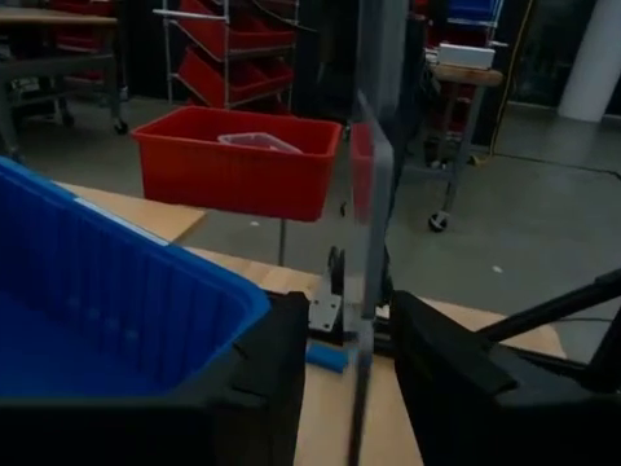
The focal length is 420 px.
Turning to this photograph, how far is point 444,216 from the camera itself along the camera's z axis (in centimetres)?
266.8

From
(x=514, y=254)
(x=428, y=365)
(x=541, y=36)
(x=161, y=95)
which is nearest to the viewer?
(x=428, y=365)

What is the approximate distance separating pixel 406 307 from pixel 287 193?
1.075 meters

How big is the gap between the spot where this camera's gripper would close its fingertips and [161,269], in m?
0.384

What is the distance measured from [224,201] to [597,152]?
16.526 ft

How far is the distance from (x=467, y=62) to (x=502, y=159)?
7.521 ft

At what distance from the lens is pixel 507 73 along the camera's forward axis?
394.6 cm

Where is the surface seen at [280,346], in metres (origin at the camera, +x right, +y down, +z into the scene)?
(-0.005, 0.020, 0.073)

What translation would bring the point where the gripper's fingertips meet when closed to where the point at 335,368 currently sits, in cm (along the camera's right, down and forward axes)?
(2.6, 17.8, 50.2)

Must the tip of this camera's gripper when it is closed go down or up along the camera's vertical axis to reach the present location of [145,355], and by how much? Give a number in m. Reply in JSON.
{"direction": "down", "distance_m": 0.130}

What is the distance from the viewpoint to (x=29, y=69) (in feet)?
9.458

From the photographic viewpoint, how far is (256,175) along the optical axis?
3.723 feet

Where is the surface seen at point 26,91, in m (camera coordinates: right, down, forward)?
(-2.182, -1.088, 3.214)

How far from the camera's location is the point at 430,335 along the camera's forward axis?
0.082 meters

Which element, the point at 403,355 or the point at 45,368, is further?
the point at 45,368

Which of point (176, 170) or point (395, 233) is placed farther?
point (395, 233)

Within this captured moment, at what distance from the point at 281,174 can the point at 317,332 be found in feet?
1.880

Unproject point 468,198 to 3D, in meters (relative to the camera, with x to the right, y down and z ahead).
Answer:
(1.214, -0.262, 3.196)

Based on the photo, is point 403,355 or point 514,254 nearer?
point 403,355

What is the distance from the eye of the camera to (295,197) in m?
1.167

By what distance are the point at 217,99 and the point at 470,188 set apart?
2.084 metres

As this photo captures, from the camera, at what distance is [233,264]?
32.64 inches

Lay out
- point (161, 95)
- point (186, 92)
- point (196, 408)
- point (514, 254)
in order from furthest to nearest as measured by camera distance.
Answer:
point (161, 95) > point (186, 92) > point (514, 254) > point (196, 408)

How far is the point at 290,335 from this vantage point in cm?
7.9

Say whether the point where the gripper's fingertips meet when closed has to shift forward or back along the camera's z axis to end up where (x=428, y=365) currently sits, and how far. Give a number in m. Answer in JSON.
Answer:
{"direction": "back", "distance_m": 0.027}

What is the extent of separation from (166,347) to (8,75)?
3.119 m

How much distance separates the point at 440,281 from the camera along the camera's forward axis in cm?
215.0
